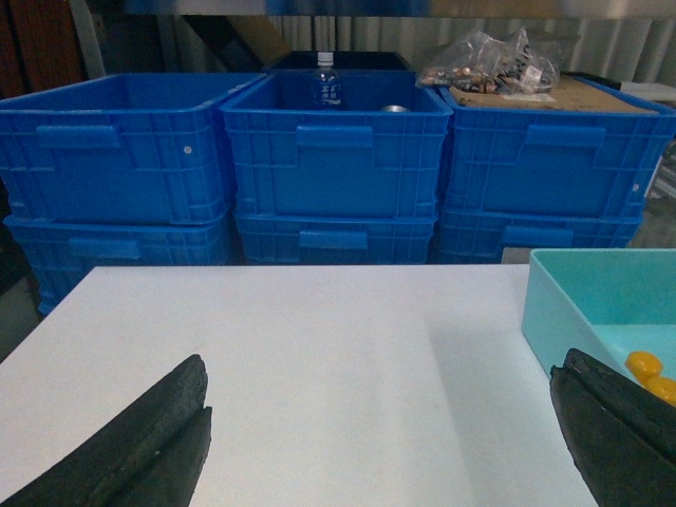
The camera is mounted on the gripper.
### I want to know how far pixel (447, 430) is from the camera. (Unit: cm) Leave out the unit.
37.4

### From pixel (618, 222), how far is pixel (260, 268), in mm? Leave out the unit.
547

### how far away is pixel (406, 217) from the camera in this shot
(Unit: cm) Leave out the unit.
63.8

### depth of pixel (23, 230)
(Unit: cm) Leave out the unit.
61.4

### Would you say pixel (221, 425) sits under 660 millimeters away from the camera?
Yes

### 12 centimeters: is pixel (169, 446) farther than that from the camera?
No

